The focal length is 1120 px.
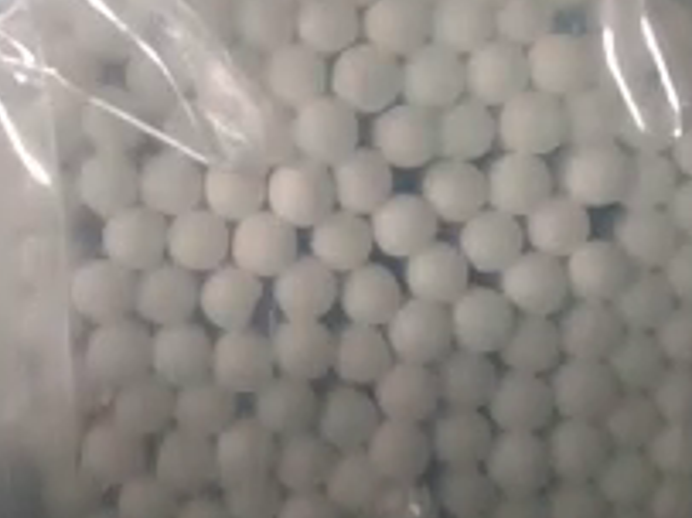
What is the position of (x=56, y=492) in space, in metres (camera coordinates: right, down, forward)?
(-0.023, 0.018, 0.085)

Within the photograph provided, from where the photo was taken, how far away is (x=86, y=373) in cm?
8.5

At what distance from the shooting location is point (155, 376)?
86 millimetres

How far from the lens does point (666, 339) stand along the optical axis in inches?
3.56

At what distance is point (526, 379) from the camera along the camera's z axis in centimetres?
9.0

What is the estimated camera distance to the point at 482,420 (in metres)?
0.09

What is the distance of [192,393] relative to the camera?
87 millimetres

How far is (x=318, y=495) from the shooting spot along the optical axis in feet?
0.29

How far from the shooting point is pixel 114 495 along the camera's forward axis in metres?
0.09

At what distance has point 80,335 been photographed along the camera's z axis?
8.5cm
